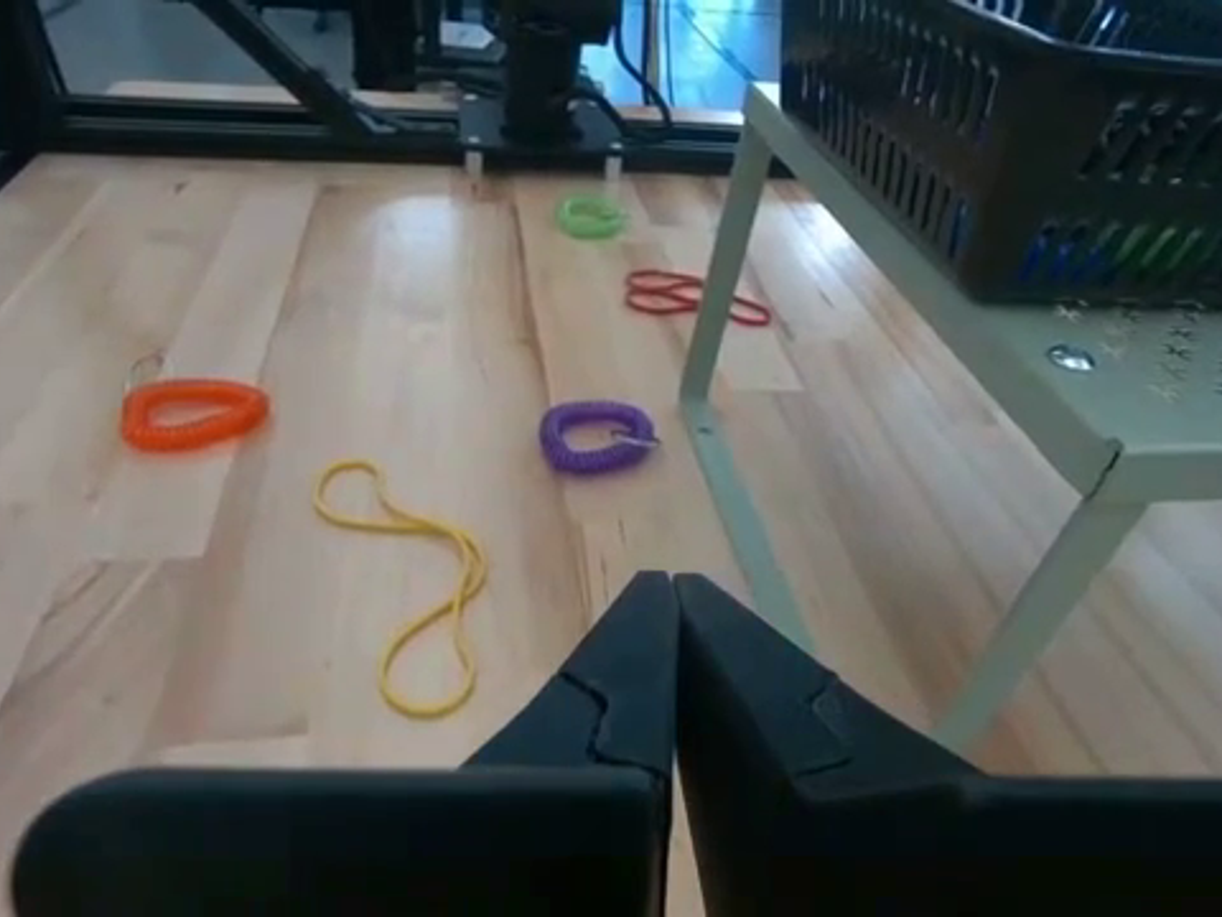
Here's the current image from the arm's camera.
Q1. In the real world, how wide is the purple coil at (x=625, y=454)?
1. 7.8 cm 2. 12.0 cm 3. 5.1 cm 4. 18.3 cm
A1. 3

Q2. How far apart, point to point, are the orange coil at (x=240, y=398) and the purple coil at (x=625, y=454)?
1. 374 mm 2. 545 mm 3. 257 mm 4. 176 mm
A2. 4

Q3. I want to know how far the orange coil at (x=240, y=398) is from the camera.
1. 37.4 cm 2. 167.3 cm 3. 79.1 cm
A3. 1

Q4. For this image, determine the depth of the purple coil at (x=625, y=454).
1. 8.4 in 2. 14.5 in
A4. 2

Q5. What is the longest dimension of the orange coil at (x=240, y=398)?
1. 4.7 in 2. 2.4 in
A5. 2

